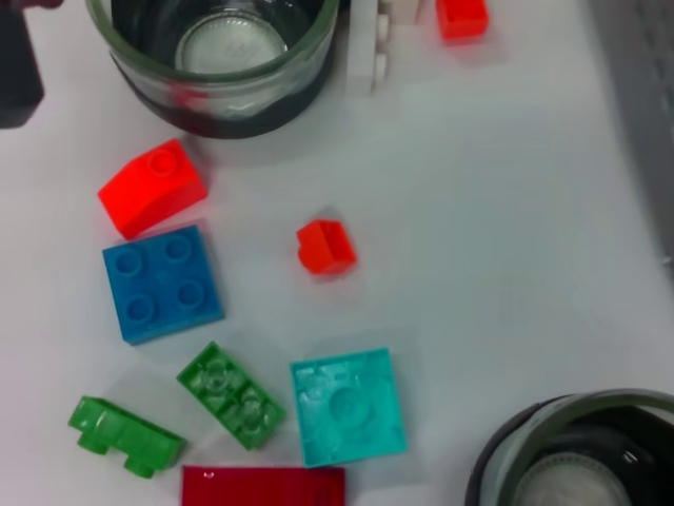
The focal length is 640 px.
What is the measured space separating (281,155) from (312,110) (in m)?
0.02

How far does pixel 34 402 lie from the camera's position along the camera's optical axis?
20.1 cm

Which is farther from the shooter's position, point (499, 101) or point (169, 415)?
point (499, 101)

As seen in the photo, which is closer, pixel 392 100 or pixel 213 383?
pixel 213 383

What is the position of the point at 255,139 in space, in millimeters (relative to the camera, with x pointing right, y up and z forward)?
(-31, 42, 227)

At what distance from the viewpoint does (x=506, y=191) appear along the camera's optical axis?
226mm

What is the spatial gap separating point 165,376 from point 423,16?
0.16 m

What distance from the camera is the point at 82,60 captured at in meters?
0.23

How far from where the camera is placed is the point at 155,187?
204 millimetres

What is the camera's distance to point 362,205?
8.75 inches

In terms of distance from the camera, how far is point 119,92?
0.23 m

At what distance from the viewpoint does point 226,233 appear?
21.8cm

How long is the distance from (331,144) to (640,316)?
12.1 cm

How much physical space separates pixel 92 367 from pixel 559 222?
163 millimetres

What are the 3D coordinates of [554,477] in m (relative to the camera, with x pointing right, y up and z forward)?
(0.060, -0.062, 0.183)

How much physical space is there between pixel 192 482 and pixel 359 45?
0.16 metres

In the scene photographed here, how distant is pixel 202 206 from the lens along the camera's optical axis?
0.22 meters

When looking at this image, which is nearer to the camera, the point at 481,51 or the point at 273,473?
the point at 273,473

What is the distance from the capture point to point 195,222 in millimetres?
218

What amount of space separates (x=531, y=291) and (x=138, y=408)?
133mm

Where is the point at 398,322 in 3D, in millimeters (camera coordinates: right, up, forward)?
(18, -21, 212)
